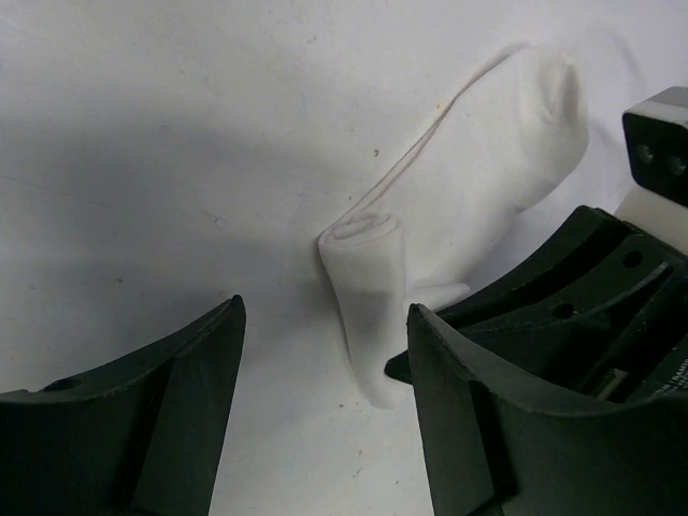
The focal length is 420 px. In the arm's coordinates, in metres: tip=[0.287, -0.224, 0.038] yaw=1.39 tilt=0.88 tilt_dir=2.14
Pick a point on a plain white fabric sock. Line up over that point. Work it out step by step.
Plain white fabric sock: at (507, 140)
Where the gripper would land: (280, 286)
Offset right in the image ≈ 0.152 m
Offset up in the image ≈ 0.054 m
Image right, in the arm's axes = (cos(yaw), sin(yaw)) = (cos(1.39), sin(1.39)) = (0.180, 0.984)
Image up, in the arm's axes = (-sin(yaw), cos(yaw)) = (-0.984, 0.180)
Move = offset right × image right + offset up × image up = 0.152 × (0.180, 0.984) + 0.054 × (-0.984, 0.180) = (-0.026, 0.159) m
Target = tip + move = (0.287, -0.224) + (-0.026, 0.159) = (0.261, -0.065) m
Length of the move = √((-0.026)² + 0.159²) = 0.161 m
Lined up to begin with (within 0.02 m)? 0.161 ≥ 0.02, so no
